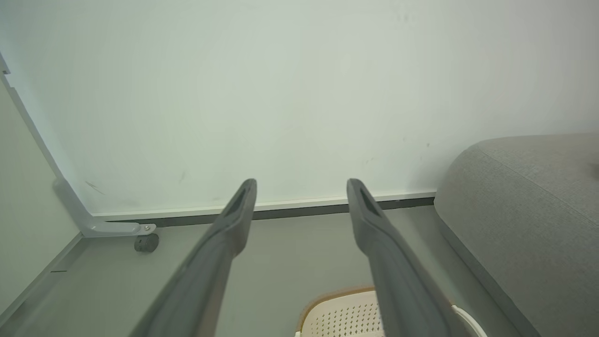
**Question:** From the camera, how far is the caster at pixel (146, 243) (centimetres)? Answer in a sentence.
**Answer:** Along the camera's viewing axis, the caster at pixel (146, 243) is 63.5 centimetres out.

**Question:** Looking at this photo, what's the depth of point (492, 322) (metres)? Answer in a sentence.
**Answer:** The estimated depth of point (492, 322) from the camera is 0.506 metres.

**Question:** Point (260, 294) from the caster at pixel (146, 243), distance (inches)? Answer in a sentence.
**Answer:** Measured point to point, point (260, 294) and the caster at pixel (146, 243) are 14.1 inches apart.

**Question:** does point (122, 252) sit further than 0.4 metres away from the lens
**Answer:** Yes

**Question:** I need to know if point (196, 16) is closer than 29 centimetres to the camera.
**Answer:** No

